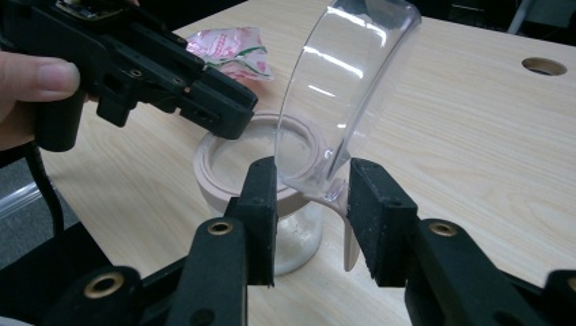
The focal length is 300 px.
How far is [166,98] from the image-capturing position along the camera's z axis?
0.17 m

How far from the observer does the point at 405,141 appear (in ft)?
1.00

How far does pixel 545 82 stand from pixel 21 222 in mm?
1484

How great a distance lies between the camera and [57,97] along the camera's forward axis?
14.6cm

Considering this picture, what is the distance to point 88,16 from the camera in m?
0.15

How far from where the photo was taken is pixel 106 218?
0.26 m

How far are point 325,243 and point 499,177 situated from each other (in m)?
0.17

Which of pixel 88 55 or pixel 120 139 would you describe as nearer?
pixel 88 55

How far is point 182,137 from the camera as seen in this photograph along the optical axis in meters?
0.33

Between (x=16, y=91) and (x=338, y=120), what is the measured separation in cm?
15.3

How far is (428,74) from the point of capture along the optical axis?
1.292 feet

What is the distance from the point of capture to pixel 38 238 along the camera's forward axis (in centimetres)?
100.0

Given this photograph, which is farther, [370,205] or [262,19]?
[262,19]

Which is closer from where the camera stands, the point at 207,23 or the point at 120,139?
the point at 120,139

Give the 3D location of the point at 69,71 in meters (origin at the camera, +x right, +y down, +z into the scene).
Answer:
(-0.105, -0.044, 0.142)

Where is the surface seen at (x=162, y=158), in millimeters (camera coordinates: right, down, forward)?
(-132, -5, 312)

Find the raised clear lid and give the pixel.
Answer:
(344,87)

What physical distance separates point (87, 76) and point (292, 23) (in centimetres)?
45.2
